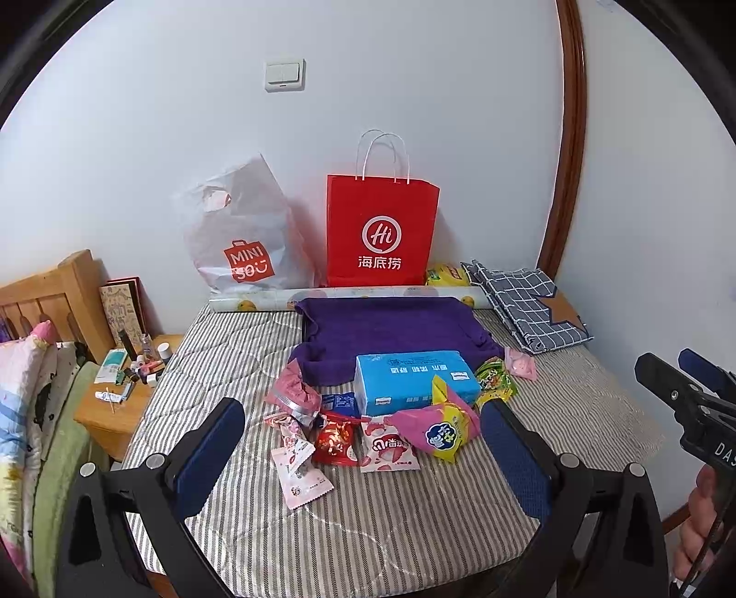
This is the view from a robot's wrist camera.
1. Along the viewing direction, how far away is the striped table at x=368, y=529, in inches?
9.0
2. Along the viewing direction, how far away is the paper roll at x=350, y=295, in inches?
23.1
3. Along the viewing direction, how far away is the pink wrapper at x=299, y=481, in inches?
10.1
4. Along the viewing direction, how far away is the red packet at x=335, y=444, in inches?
11.7
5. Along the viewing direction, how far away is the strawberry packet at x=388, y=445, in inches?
11.7
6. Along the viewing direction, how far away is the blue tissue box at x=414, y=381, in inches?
13.6
